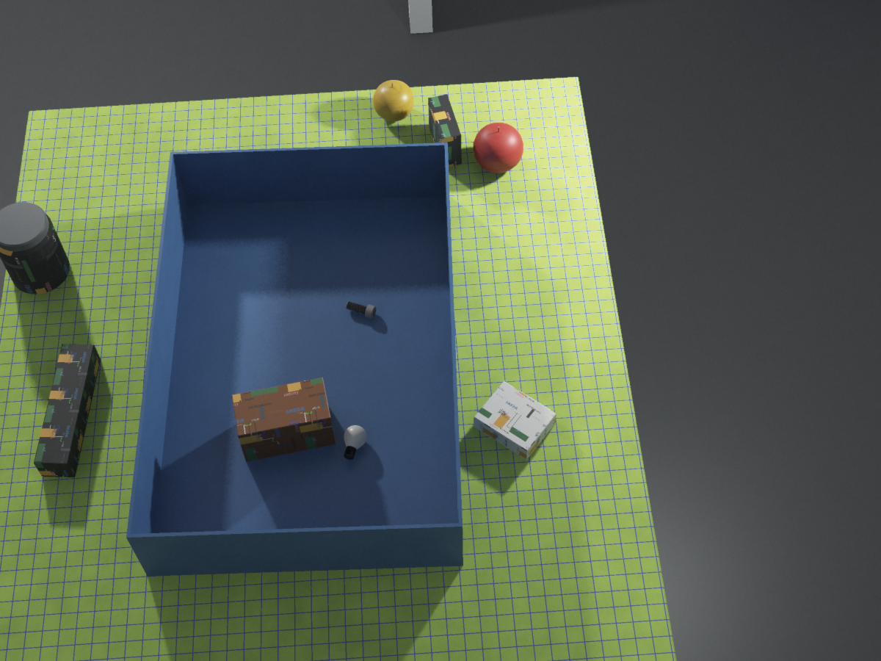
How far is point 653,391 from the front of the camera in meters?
2.820

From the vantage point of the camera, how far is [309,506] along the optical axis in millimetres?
1680

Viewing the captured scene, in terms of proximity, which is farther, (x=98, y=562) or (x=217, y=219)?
(x=217, y=219)

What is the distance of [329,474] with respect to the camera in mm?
1704

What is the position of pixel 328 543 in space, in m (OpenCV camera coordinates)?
(-0.136, 0.259, 1.565)

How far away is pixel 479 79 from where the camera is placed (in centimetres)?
333.5

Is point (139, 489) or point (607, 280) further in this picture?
point (607, 280)

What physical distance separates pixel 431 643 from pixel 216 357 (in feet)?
1.677

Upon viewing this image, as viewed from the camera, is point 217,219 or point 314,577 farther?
point 217,219

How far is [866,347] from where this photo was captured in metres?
2.871

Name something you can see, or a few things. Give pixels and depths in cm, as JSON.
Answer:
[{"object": "box", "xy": [445, 127], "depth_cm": 194.4}]

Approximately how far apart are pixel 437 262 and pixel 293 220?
0.230 m

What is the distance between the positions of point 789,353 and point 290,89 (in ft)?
4.655

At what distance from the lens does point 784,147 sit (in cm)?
319.0

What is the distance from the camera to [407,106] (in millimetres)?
2007

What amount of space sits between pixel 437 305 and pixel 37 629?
2.255 feet

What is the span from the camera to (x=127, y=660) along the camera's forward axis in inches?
62.04

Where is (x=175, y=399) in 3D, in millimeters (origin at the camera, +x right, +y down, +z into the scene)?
(-363, 94, 1772)
